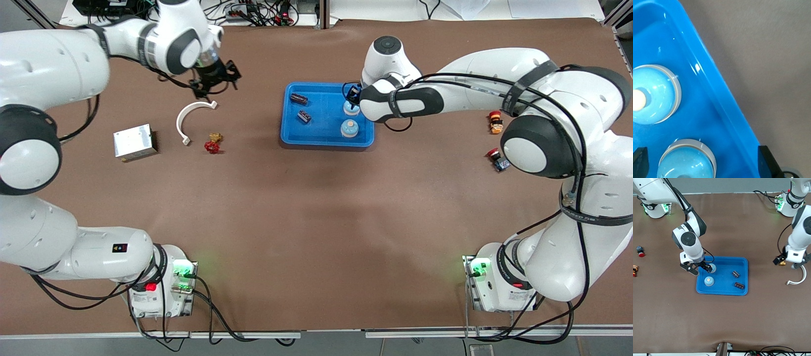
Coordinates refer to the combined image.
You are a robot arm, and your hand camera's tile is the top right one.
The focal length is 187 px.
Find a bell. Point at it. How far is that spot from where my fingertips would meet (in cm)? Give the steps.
Where the fingertips would meet: at (702, 149), depth: about 16.4 cm
Bell: at (686, 168), depth: about 18.0 cm
Forward = object depth - fingertip depth = 18.0 - 16.4 = 1.6 cm
Right of the fingertips: about -1.7 cm
Down from the fingertips: about 2.4 cm
Distance = sqrt(forward^2 + right^2 + down^2) = sqrt(1.6^2 + (-1.7)^2 + 2.4^2) = 3.3 cm
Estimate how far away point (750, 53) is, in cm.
20.1
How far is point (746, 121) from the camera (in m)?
0.17
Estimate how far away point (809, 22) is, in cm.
19.3
